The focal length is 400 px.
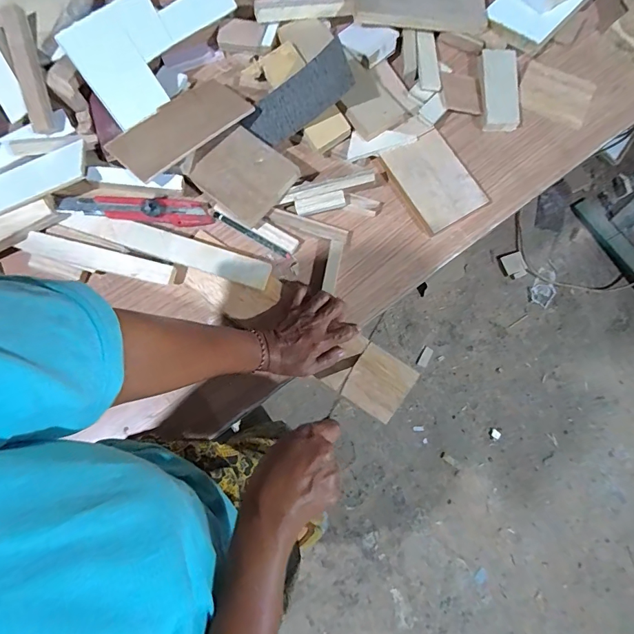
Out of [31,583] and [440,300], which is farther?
[440,300]

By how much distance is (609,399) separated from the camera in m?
1.24

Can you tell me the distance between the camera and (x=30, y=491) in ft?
0.56

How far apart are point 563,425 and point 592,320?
356 mm

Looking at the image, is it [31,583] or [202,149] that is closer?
[31,583]

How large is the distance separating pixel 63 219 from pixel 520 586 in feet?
4.64

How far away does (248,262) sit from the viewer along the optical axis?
19.13 inches

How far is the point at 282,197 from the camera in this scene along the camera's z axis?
1.664 ft

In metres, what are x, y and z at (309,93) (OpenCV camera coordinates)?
(-0.010, -0.282, 0.499)

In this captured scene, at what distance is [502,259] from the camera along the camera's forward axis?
50.76 inches

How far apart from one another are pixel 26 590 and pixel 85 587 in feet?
0.09

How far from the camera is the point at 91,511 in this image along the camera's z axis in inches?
7.41

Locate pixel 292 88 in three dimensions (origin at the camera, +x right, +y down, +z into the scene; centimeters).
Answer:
(-3.1, -29.3, 50.8)

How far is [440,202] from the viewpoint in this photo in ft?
1.67

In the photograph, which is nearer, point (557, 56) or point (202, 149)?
point (202, 149)

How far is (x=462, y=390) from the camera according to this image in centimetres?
123.3

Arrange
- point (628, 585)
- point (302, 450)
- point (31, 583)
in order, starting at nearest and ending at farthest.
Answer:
point (31, 583), point (302, 450), point (628, 585)

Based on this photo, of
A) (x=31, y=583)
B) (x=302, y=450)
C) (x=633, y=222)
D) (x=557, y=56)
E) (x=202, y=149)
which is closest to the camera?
(x=31, y=583)

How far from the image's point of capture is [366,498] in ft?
3.76

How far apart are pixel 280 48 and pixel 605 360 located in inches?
51.55

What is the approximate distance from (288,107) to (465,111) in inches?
9.72

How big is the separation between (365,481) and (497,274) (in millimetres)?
775

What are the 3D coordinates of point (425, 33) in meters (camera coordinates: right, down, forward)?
(0.153, -0.399, 0.558)
